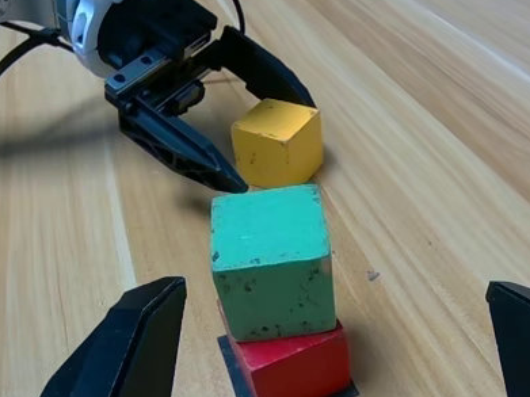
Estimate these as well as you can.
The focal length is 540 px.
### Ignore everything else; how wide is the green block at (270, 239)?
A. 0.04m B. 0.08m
A

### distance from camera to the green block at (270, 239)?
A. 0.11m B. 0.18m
B

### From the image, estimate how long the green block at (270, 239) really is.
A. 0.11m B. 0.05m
B

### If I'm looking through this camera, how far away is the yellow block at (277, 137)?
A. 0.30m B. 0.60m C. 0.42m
A

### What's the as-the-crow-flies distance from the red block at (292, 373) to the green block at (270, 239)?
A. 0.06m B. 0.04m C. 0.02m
A

